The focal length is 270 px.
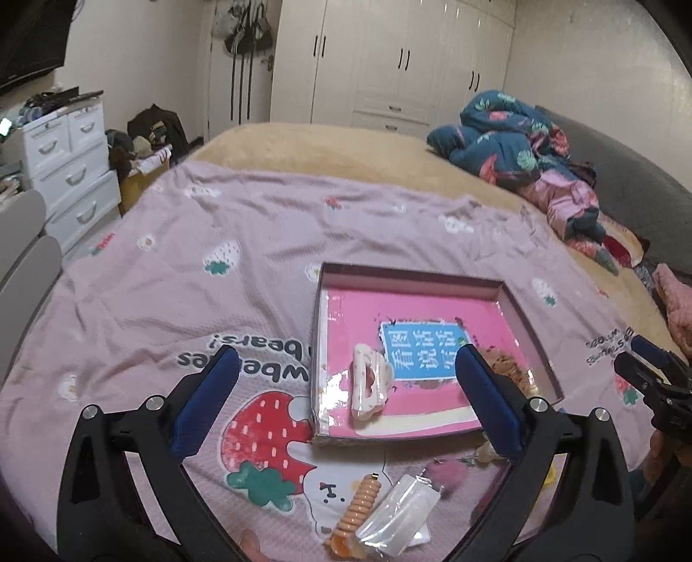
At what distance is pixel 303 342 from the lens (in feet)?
0.936

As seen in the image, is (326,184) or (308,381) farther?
(326,184)

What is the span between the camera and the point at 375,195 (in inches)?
23.62

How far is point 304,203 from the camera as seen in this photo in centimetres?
51.2

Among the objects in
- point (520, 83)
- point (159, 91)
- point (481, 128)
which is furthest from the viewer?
point (520, 83)

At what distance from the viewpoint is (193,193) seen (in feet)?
1.637

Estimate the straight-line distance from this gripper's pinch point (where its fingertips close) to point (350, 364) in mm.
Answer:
163

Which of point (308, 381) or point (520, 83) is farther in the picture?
point (520, 83)

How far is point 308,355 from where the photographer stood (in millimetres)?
276

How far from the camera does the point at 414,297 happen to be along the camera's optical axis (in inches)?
14.99

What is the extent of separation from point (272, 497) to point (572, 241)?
1.072 meters

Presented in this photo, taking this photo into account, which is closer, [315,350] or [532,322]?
[315,350]

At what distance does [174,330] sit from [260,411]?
140mm

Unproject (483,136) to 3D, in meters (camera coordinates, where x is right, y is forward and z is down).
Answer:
(0.667, 1.035, -0.670)

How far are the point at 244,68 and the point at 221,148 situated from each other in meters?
2.346

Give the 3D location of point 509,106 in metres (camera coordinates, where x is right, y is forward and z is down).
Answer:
(0.871, 1.005, -0.897)

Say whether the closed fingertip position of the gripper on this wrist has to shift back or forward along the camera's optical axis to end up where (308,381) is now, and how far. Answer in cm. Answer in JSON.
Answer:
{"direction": "forward", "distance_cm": 12.5}

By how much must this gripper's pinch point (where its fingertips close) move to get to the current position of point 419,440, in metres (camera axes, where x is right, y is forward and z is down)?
(0.066, 0.068, 0.113)

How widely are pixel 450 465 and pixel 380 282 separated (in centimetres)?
25.7

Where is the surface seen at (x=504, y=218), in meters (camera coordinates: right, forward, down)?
(0.466, 0.672, -0.168)

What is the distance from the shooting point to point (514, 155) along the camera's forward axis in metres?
0.934

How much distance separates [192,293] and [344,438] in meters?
0.253

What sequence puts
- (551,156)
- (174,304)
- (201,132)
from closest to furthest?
(174,304)
(551,156)
(201,132)

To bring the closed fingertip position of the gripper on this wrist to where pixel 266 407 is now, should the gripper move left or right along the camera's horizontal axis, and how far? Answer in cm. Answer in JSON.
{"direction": "left", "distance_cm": 7.6}

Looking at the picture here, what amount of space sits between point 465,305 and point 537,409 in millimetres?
349

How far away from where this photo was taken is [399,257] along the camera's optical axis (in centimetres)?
43.3

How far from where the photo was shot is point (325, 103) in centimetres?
212.1
